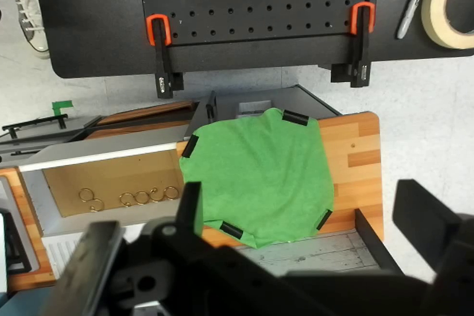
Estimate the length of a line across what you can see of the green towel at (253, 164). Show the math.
Actual size ≈ 27.6 cm
Opposite edges: (242, 118), (273, 242)
Apparent size = √((273 - 242)² + (242 - 118)²) = 128 px
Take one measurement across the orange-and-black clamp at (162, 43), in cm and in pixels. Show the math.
Actual size ≈ 11.3 cm
Opposite edges: (158, 14), (171, 97)
Apparent size = √((171 - 158)² + (97 - 14)²) = 84 px
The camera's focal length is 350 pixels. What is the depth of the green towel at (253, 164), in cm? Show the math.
Depth = focal length × actual size / apparent size = 350 × 27.6 / 128 = 75.5 cm
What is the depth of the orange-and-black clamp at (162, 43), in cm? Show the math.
Depth = focal length × actual size / apparent size = 350 × 11.3 / 84 = 47.1 cm
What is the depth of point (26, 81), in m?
1.255
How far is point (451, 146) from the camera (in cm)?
137.0
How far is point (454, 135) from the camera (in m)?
1.356
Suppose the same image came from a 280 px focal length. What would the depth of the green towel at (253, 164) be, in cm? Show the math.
Depth = focal length × actual size / apparent size = 280 × 27.6 / 128 = 60.4 cm
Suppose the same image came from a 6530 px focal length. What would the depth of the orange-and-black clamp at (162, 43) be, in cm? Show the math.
Depth = focal length × actual size / apparent size = 6530 × 11.3 / 84 = 878.4 cm
